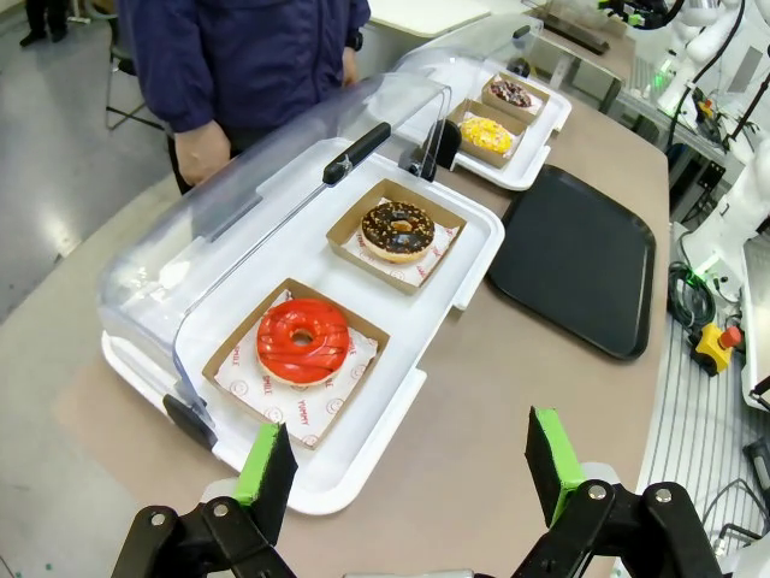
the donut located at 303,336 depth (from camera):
43.8cm
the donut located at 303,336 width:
9.1cm
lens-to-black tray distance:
61.8cm
